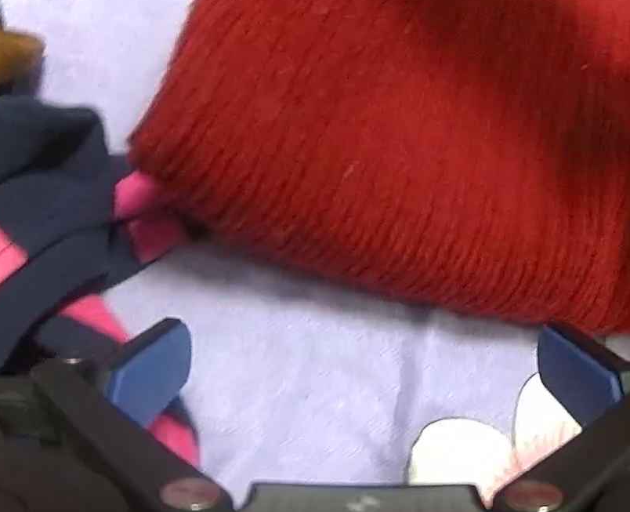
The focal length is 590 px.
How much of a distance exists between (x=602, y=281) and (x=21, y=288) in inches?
8.79

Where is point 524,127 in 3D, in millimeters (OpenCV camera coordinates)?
(85, -52, 224)

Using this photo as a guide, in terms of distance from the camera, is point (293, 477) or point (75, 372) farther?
point (293, 477)

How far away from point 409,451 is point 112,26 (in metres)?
0.228

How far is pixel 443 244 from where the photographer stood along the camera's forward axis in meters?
0.212

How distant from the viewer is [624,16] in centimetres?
25.1

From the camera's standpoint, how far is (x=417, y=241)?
0.209 m

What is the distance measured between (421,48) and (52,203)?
0.151 meters

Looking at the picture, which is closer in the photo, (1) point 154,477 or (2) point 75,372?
(1) point 154,477

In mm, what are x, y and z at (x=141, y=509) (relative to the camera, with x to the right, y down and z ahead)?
(-22, 32, 66)

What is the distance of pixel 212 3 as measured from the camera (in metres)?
0.185

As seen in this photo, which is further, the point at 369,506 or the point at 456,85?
the point at 456,85

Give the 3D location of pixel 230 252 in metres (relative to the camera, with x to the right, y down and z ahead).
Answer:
(-0.033, -0.001, 0.232)

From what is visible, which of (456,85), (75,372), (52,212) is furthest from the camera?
(456,85)

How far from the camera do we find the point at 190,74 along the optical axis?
0.567 ft

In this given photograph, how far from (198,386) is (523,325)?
5.68 inches

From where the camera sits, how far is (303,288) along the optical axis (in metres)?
0.236

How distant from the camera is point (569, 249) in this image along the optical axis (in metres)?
0.223

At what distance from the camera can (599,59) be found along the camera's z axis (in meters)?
0.236

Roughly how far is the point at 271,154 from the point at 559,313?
0.140 metres

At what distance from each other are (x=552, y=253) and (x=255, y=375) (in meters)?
0.126

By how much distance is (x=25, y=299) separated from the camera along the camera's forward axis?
0.171 m

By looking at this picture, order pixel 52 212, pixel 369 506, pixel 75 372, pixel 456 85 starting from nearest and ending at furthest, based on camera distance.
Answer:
pixel 369 506 → pixel 75 372 → pixel 52 212 → pixel 456 85
